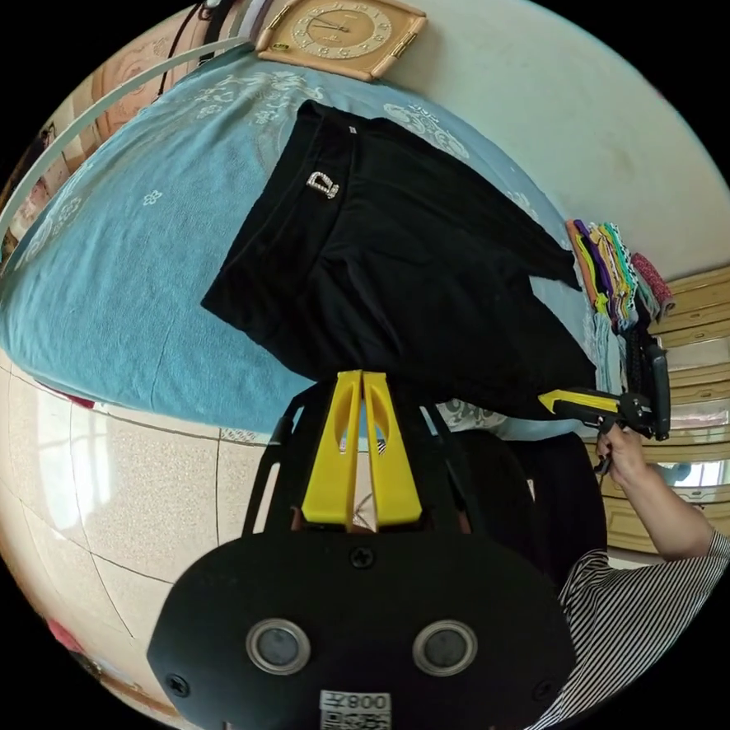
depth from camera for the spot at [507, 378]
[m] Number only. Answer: 0.362
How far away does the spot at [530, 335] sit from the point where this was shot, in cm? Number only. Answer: 42.7
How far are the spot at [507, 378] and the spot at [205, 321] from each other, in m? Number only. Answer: 0.458
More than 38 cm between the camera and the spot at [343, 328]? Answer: No.
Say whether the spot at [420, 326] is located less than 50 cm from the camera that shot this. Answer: Yes.
